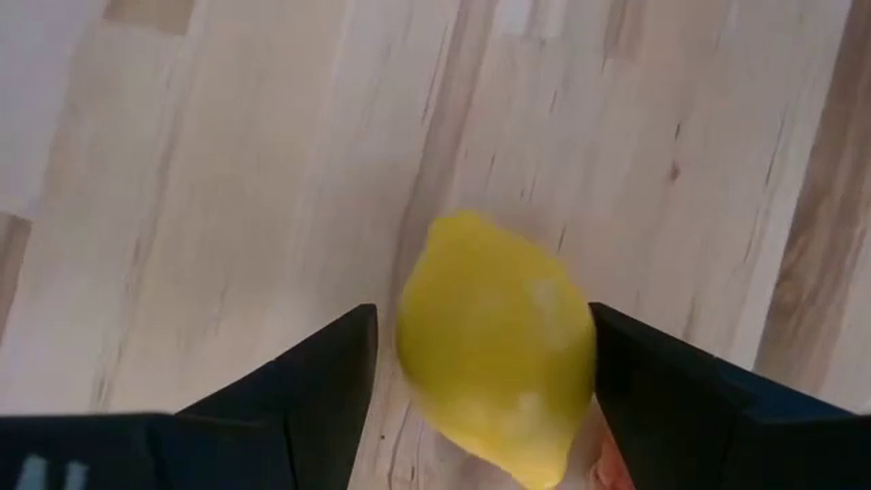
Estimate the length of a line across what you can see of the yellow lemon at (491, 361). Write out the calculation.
True size: about 4.7 cm
Opposite edges: (457, 444), (540, 248)
Size in pixels = sqrt((540 - 457)^2 + (444 - 248)^2) = 213 px
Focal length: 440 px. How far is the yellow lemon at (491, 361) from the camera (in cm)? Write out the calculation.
Depth = focal length * true size / size in pixels = 440 * 4.7 / 213 = 9.7 cm
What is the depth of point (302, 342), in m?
0.083
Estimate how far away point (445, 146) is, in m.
0.124
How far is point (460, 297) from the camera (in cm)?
9.4
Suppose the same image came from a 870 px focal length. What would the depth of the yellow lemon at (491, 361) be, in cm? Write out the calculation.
Depth = focal length * true size / size in pixels = 870 * 4.7 / 213 = 19.2 cm
